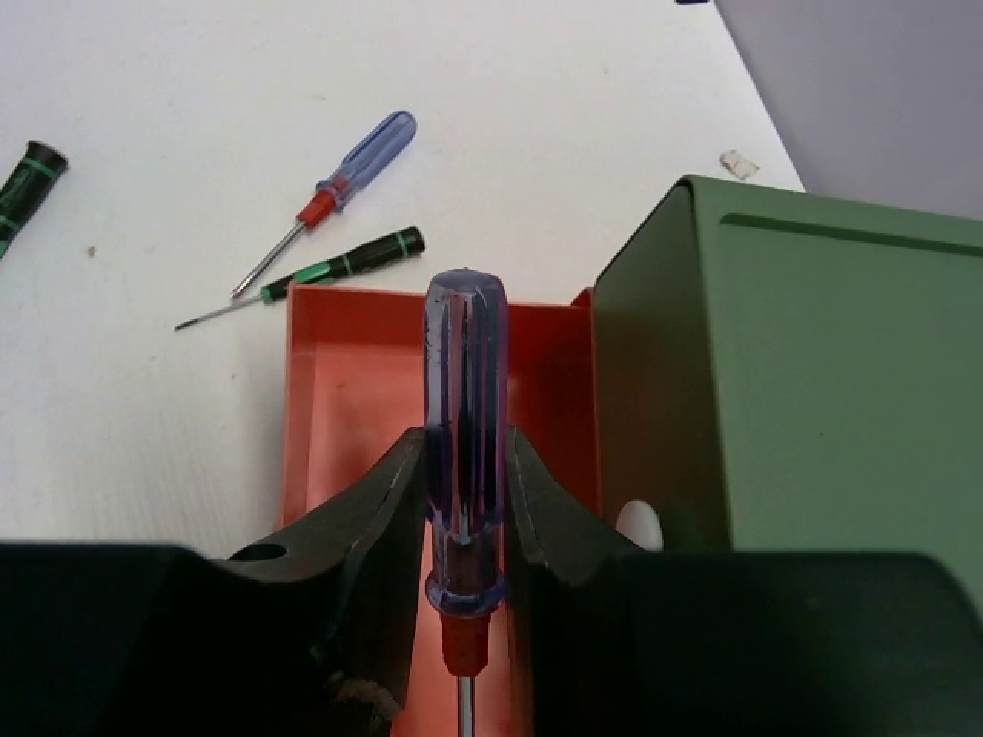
Q: Determine whether the open orange box-shaped drawer near (346, 415) lies to the left or right of the gripper fingers in image coordinates.
1: left
2: right
A: 1
Q: With respect to the open orange box-shaped drawer near (346, 415), where is the slim blue-and-red plastic screwdriver near (466, 369) in depth from the camera: closer or farther?
1: closer
2: farther
A: 1
